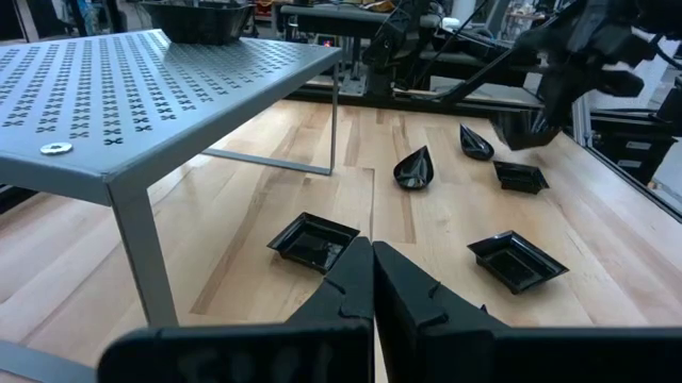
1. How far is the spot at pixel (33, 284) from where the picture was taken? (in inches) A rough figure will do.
11
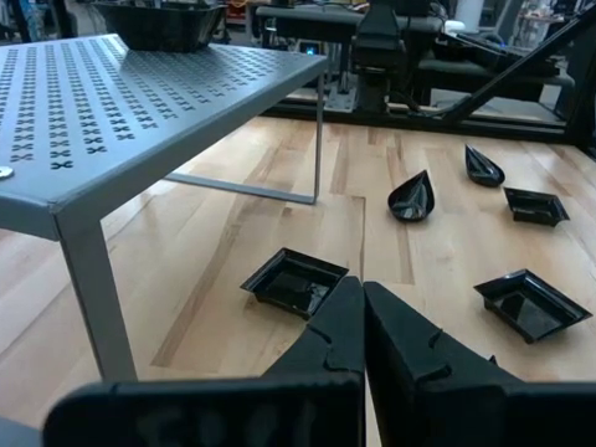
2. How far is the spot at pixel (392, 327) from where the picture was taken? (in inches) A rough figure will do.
3
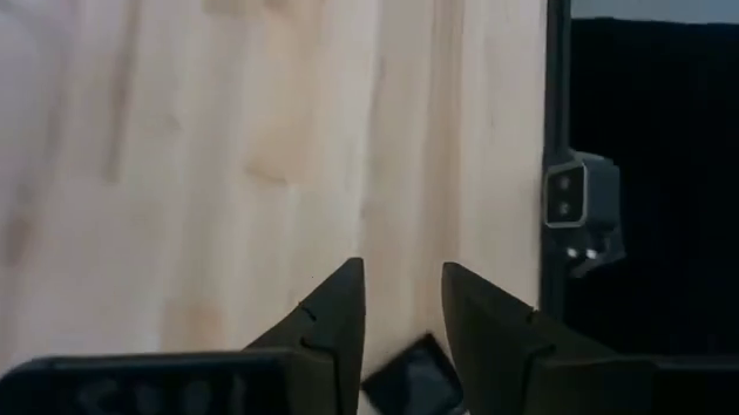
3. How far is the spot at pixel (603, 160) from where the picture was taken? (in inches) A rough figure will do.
11
